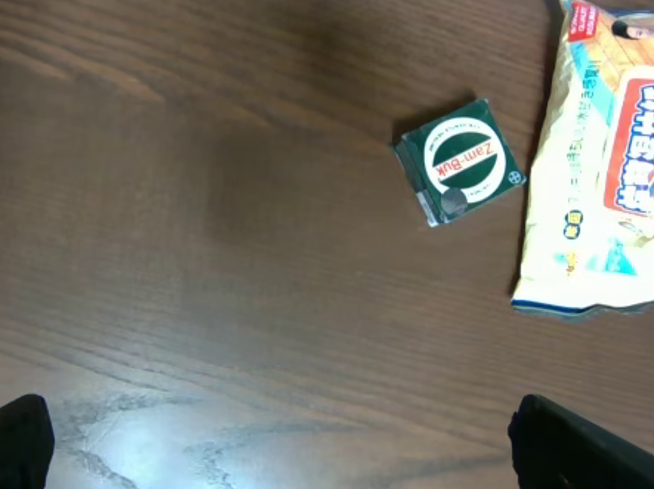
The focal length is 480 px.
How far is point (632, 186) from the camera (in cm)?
29.5
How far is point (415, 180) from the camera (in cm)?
31.6
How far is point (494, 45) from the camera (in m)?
0.341
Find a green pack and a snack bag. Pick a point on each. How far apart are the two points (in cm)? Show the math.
Green pack: pixel (456, 157), depth ~ 30.5 cm
Snack bag: pixel (636, 173), depth ~ 29.3 cm
Difference across the image ~ 10.8 cm
Depth difference = 30.5 - 29.3 = 1.2 cm
Total distance = sqrt(difference across the image**2 + depth difference**2) = sqrt(10.8**2 + 1.2**2) = 10.9 cm
